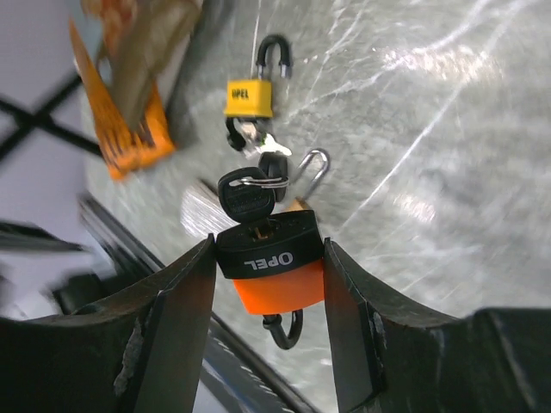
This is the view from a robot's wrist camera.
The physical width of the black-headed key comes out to 2.0 centimeters.
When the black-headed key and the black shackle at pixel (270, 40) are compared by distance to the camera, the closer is the black-headed key.
